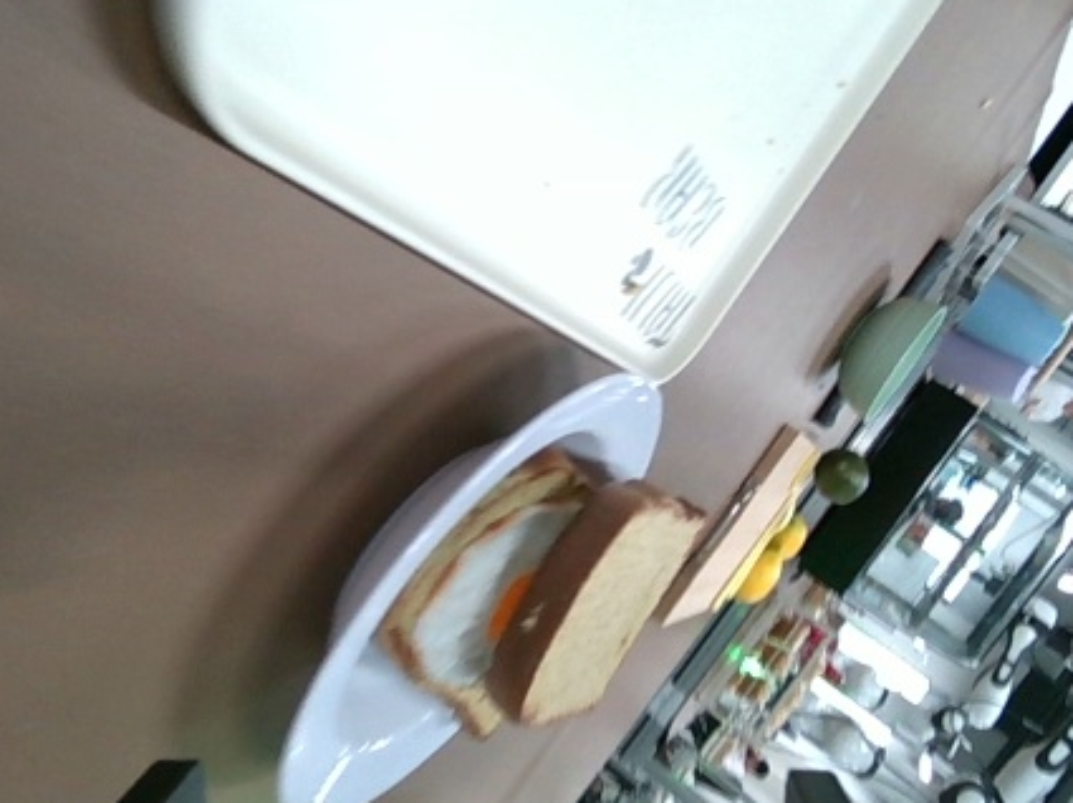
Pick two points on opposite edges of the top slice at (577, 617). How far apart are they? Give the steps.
Actual span ≈ 11.1 cm
Endpoints: (514, 721), (657, 489)
Span in pixels = sqrt((657 - 514)^2 + (721 - 489)^2) = 273 px
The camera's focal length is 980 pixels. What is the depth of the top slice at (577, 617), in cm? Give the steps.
Distance from the camera = focal length * actual span / span in pixels = 980 * 11.1 / 273 = 39.8 cm
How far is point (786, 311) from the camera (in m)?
0.66
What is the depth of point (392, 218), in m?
0.24
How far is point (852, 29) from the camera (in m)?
0.43
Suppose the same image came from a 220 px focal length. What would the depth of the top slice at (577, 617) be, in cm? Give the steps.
Distance from the camera = focal length * actual span / span in pixels = 220 * 11.1 / 273 = 8.9 cm
